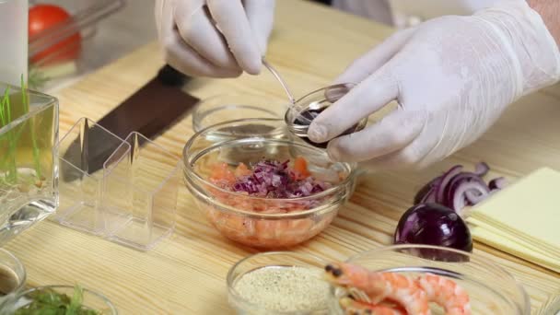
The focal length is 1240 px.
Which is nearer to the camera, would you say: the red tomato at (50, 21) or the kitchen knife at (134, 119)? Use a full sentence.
Of the two, the red tomato at (50, 21) and the kitchen knife at (134, 119), the one nearest the camera is the kitchen knife.
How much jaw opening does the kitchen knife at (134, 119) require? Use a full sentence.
The kitchen knife at (134, 119) has a width of 4 cm.
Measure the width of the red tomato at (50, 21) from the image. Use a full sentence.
In reality, the red tomato at (50, 21) is 7 cm wide.
